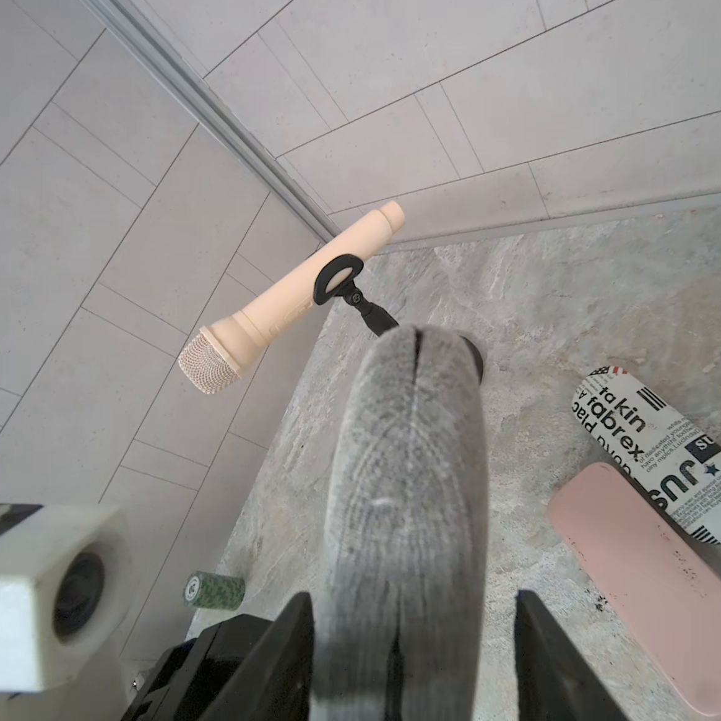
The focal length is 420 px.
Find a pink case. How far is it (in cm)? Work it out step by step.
Location: (718, 655)
Edges: (623, 621), (701, 559)
Apparent span = √((701 − 623)² + (621 − 559)²) = 100 px
True span ≈ 6.9 cm
Distance from the camera = focal length × true span ÷ apparent span = 420 × 6.9 ÷ 100 = 29.0 cm
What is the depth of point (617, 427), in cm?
35.7
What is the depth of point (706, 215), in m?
0.431
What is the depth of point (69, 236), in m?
0.539
